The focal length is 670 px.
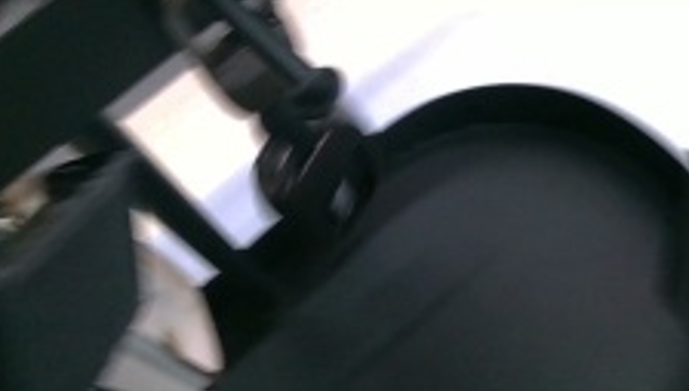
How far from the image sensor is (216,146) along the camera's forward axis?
334mm

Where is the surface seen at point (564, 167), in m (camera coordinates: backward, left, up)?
(-0.279, -0.092, 0.012)

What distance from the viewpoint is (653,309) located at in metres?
0.249

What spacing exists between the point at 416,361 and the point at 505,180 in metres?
0.084

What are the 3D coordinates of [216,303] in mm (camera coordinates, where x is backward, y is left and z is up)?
(-267, 51, -42)

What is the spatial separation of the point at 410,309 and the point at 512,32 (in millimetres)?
142

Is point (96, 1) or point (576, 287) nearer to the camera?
point (96, 1)

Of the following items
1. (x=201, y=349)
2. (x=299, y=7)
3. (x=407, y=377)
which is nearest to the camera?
(x=201, y=349)

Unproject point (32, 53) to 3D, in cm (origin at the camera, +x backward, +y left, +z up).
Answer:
(-10.8, 5.2, 2.3)

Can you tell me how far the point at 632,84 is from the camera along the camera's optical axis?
29.0cm

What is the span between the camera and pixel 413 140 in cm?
28.6

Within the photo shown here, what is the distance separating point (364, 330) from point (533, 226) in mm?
80

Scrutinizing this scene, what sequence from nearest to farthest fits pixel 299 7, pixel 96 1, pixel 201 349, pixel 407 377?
pixel 96 1 → pixel 201 349 → pixel 407 377 → pixel 299 7

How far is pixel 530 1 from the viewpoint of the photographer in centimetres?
32.0

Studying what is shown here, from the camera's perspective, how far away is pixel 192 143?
0.339 m

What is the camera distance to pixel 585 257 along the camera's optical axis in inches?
10.33

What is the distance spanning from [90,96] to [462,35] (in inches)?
9.12

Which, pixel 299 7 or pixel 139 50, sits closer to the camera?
pixel 139 50

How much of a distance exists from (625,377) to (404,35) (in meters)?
0.184

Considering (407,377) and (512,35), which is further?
(512,35)

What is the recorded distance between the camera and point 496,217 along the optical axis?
0.276 metres

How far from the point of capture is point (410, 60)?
32.2 cm

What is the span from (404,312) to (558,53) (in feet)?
0.455
